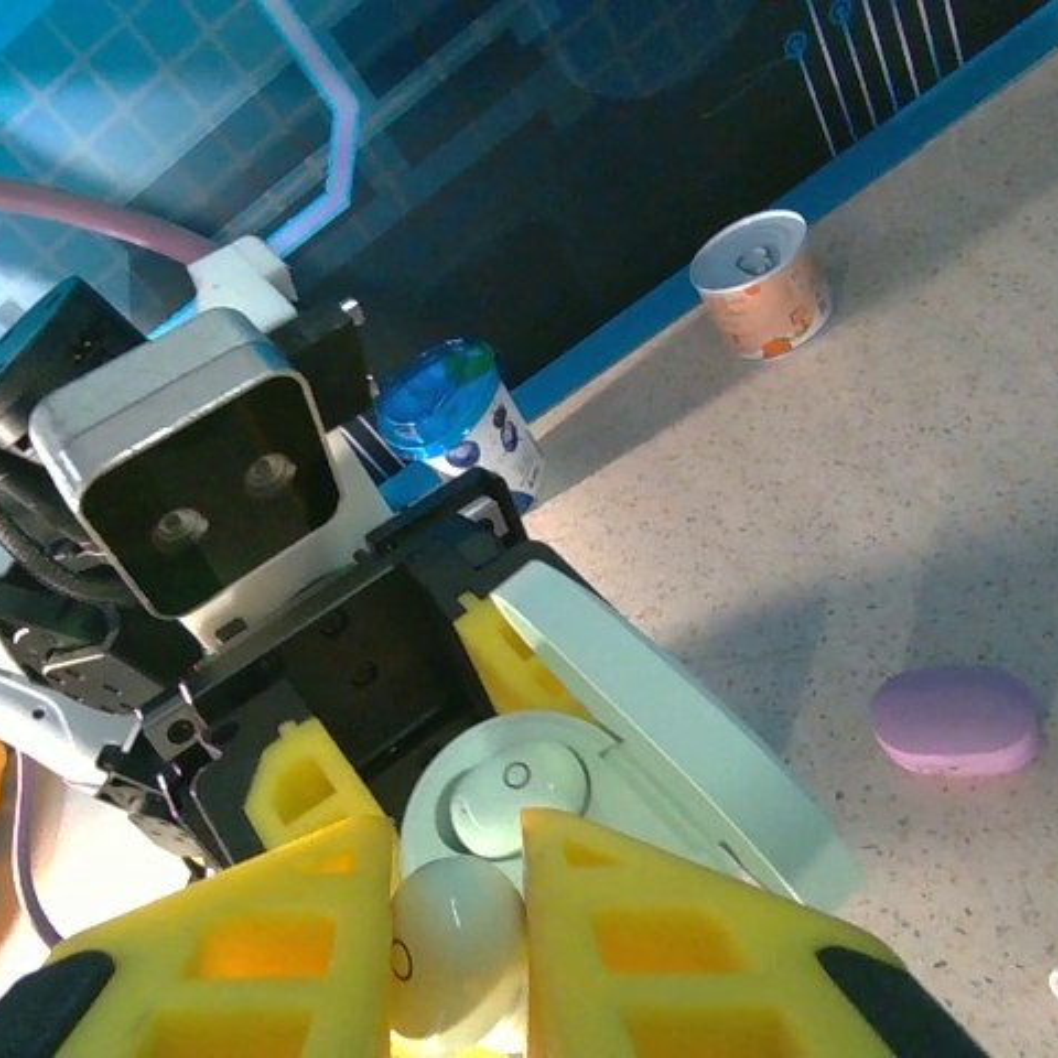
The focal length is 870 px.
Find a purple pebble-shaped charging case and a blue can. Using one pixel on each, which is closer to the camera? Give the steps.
Purple pebble-shaped charging case: at (955, 717), depth ≈ 33.6 cm
Blue can: at (450, 417), depth ≈ 55.2 cm
Depths: 33.6 < 55.2
Closer to the camera: purple pebble-shaped charging case
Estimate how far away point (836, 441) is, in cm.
49.0
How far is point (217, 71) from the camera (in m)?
0.565
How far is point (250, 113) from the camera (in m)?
0.582
